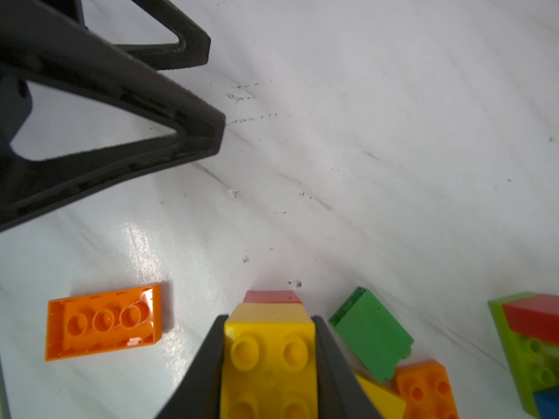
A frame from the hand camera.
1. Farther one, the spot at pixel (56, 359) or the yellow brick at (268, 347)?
The spot at pixel (56, 359)
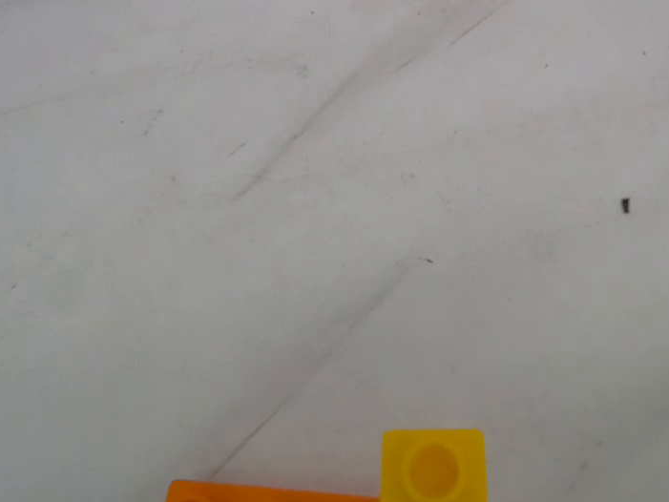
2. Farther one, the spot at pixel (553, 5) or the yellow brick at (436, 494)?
The spot at pixel (553, 5)
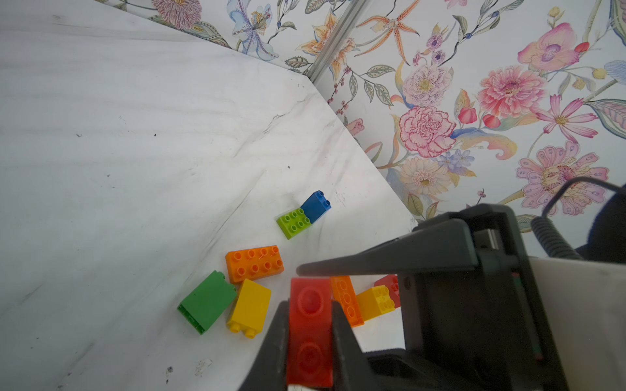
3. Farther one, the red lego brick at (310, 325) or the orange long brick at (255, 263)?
The orange long brick
